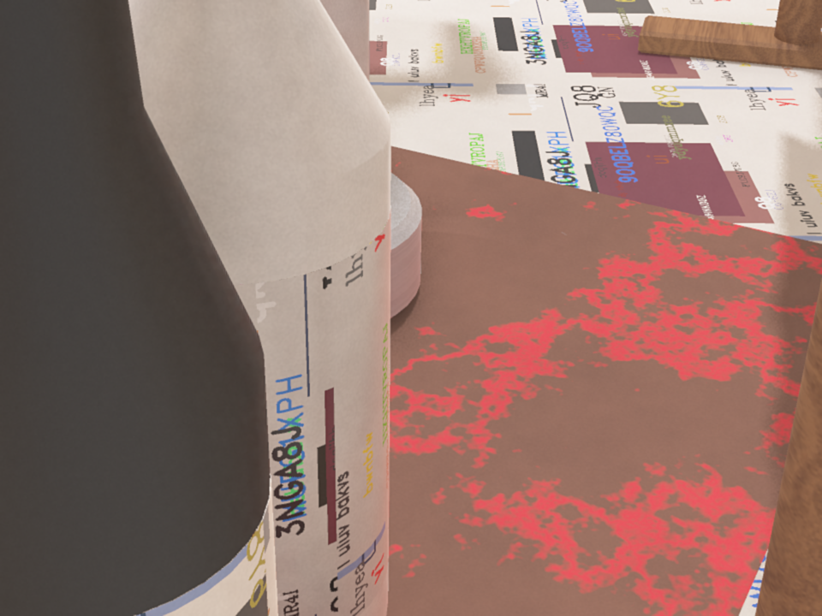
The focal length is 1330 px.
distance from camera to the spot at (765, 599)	261 mm
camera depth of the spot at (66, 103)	160 mm
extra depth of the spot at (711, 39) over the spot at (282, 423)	413 mm
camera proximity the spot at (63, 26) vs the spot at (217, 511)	The spot at (63, 26)
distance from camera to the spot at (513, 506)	385 mm
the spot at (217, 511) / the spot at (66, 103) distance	61 mm
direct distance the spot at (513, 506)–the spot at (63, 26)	255 mm
